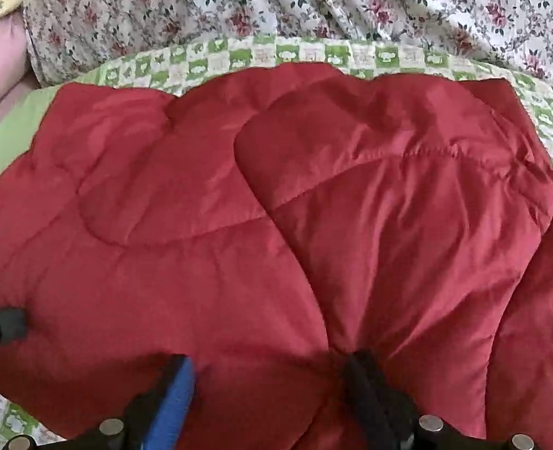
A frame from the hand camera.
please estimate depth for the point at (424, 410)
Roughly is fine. Roughly 9 cm.
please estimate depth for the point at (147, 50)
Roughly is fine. Roughly 59 cm.
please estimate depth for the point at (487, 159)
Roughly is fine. Roughly 15 cm.
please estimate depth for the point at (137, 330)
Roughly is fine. Roughly 11 cm.
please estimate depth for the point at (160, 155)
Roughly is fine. Roughly 18 cm.
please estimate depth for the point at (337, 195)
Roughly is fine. Roughly 14 cm.
